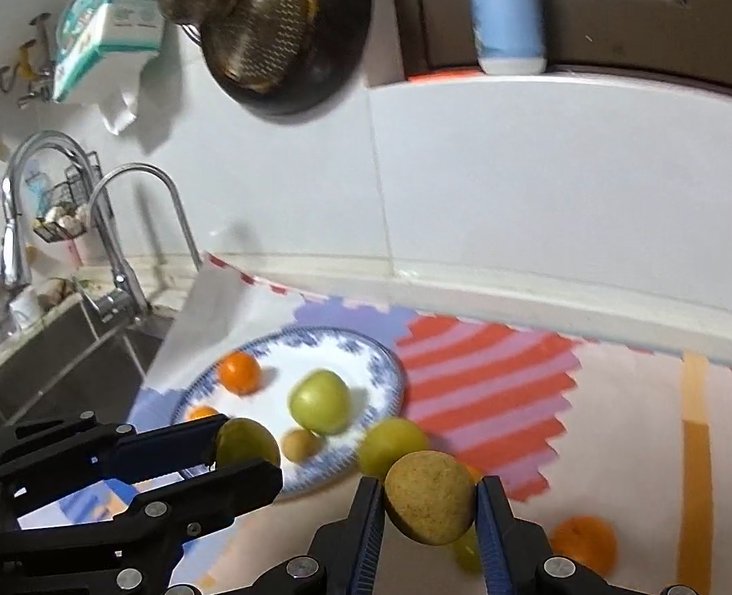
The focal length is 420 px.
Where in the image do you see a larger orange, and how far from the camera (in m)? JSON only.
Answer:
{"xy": [586, 543], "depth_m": 0.162}

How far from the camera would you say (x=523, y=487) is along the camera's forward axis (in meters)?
0.237

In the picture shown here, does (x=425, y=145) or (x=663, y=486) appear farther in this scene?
(x=425, y=145)

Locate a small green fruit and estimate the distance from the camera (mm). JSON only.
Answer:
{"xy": [466, 554], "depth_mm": 189}

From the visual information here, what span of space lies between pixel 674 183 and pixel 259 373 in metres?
0.397

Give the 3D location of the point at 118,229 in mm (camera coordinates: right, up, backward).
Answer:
(-534, 169, -785)

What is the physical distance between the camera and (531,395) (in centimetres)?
31.3

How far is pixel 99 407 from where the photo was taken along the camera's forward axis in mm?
476

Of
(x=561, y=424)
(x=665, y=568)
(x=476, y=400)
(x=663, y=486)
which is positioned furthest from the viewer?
(x=476, y=400)

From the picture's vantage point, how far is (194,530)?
10.8cm

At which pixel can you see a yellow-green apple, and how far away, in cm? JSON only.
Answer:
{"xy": [392, 446], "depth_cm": 24.3}

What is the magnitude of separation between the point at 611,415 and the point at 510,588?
0.884 ft

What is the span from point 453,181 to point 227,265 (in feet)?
0.976

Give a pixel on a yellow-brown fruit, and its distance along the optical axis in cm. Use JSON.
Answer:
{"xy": [431, 498], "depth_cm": 9.8}

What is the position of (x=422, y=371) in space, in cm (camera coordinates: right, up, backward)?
(5.1, -6.6, -36.8)

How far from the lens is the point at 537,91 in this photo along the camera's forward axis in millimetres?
291

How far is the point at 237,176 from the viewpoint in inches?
20.47

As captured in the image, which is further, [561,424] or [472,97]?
[472,97]

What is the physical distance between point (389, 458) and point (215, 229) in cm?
47.9

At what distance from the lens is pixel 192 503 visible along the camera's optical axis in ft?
0.366

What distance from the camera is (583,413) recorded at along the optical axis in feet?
0.927
